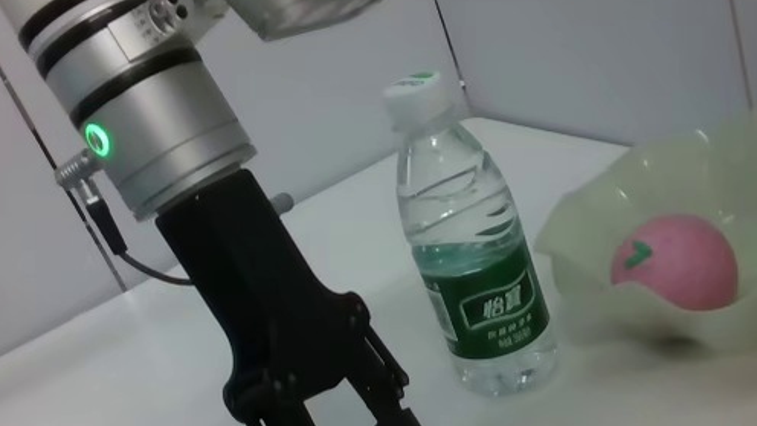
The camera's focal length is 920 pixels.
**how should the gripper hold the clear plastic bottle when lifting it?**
Grip it gently around the middle and keep it upright so the thin plastic doesn't crush.

**With the gripper opened to 0.14 m, will the bottle at (478, 255) fit between the fingers? Answer in JSON.**
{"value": true}

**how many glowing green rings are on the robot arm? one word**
One

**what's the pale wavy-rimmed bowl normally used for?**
holding fruit or other food

**Give an estimate of the distance between the pink peach at (676, 263) and the bottle at (478, 255). Use metres. Answer in JSON.**
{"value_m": 0.102}

